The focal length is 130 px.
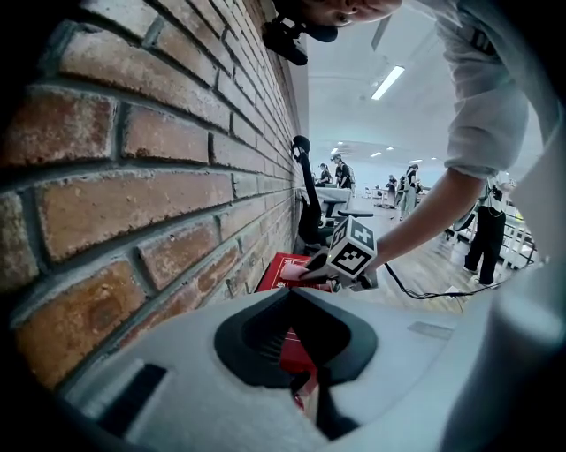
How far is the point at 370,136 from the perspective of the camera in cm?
301.1

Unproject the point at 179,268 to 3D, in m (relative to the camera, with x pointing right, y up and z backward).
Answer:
(-0.120, -0.048, -0.121)

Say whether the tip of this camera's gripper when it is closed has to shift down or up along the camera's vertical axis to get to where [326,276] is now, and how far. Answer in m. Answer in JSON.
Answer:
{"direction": "down", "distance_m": 0.057}

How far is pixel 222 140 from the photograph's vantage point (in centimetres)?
18.2

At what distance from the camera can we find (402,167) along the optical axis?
3.817m

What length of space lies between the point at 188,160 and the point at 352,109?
4233 mm

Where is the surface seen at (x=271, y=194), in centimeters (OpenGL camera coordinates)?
(-6.0, 11.6, -48.4)

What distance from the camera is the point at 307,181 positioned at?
909mm

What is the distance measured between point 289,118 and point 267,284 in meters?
1.089

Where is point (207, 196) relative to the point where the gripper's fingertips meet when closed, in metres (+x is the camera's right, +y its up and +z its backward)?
(-0.118, 0.094, -0.057)

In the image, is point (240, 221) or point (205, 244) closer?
point (205, 244)

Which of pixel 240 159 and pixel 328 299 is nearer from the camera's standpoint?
pixel 328 299

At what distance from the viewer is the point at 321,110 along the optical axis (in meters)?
2.799

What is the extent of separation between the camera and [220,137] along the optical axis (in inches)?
6.90

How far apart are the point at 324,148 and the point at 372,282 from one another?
14.965ft

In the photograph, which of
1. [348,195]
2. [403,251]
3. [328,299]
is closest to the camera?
[328,299]

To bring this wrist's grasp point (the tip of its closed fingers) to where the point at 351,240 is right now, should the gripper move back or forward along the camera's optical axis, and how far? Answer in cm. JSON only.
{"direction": "forward", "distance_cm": 9.0}

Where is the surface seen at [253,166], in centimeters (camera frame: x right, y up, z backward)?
(-8.4, 14.9, -31.1)

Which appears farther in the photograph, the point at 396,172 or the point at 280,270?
the point at 396,172

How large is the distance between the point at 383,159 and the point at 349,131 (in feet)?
6.311

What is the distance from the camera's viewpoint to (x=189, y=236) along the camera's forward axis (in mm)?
138

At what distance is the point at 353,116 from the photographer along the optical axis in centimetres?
273.1

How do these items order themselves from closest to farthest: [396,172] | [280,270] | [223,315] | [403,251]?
[223,315] → [403,251] → [280,270] → [396,172]

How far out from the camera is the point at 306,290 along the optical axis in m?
0.100

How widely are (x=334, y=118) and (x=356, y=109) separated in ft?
2.086

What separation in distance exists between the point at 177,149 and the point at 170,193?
1.93 inches

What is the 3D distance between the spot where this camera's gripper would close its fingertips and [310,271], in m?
0.216
